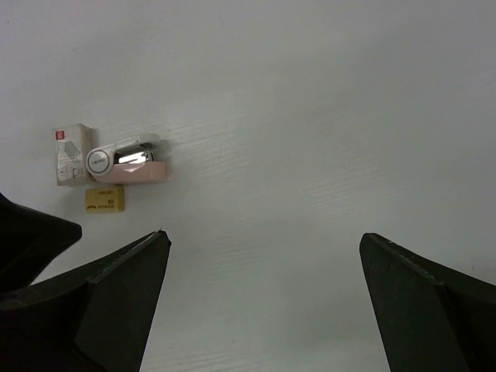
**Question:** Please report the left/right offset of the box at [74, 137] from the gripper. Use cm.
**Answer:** 17.5 centimeters left

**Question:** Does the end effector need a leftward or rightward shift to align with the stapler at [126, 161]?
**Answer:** left

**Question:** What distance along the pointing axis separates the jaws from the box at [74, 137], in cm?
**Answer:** roughly 15.4 centimeters

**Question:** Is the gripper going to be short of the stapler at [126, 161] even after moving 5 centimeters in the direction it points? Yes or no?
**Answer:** yes

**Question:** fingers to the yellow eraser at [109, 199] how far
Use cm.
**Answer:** roughly 20.3 centimeters

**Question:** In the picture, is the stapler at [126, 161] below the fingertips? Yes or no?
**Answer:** no

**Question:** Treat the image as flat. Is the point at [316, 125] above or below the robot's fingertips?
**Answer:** above

